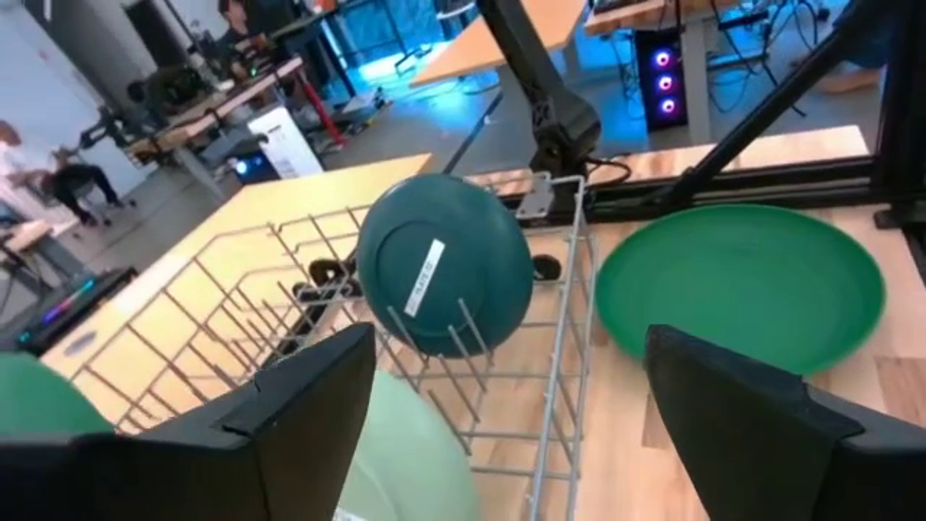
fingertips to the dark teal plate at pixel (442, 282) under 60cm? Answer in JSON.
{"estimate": true}
